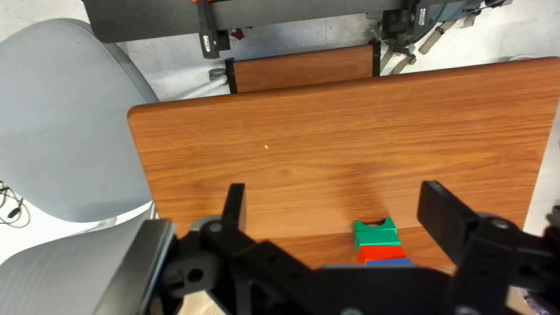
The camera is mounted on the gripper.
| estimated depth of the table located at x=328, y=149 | 18.7 in |
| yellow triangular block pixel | Not visible |
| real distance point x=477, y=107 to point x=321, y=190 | 9.8 in |
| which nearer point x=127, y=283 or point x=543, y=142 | Point x=127, y=283 |
